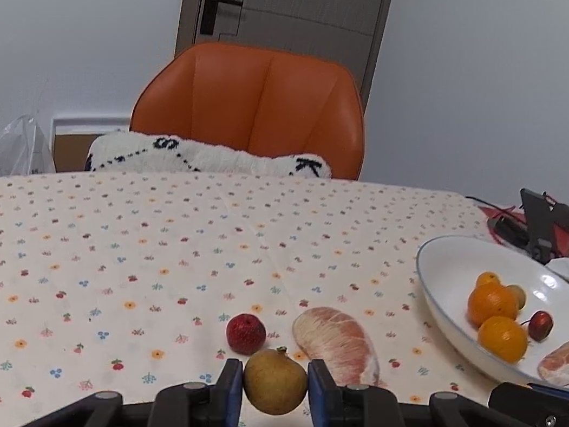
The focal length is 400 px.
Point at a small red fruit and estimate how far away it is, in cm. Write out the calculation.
Pixel: (247, 332)
Opposite edges: (226, 334), (266, 334)
Size in pixels = 266 - 226 = 40 px
Physical size ≈ 2.4 cm
Depth = focal length × physical size / size in pixels = 400 × 2.4 / 40 = 24.0 cm
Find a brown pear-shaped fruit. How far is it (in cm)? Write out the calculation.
Pixel: (274, 379)
Opposite edges: (250, 401), (296, 362)
Size in pixels = √((296 - 250)² + (401 - 362)²) = 60 px
Physical size ≈ 2.1 cm
Depth = focal length × physical size / size in pixels = 400 × 2.1 / 60 = 14.0 cm
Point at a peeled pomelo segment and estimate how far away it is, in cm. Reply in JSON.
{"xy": [331, 335], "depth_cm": 25.1}
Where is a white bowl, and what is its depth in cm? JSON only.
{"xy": [451, 264], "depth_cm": 34.7}
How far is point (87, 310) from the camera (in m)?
0.250
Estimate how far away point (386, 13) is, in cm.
150.7
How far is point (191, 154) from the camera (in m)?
0.718
